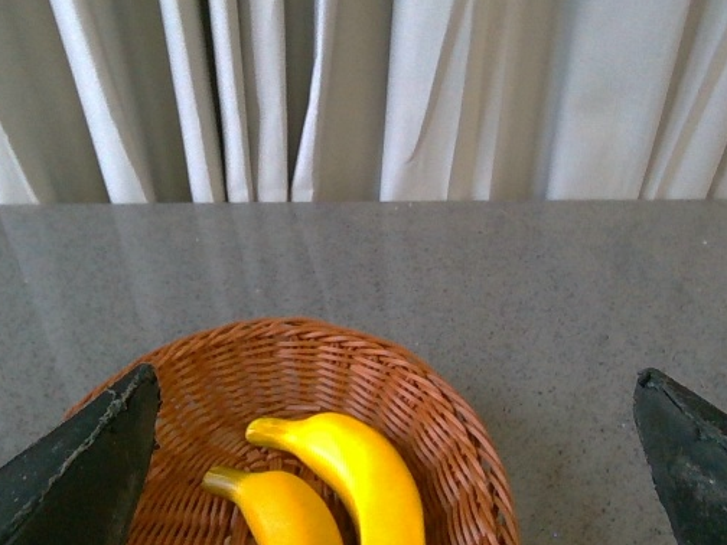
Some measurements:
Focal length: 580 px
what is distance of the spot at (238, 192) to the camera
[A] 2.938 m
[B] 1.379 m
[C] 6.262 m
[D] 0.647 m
D

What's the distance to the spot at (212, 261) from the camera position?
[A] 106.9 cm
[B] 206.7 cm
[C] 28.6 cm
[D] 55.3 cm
D

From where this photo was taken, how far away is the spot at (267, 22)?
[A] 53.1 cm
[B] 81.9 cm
A

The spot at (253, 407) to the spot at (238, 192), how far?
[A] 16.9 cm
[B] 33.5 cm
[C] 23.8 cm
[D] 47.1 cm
B

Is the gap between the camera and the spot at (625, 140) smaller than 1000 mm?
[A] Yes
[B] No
A

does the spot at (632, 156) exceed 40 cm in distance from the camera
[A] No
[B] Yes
B

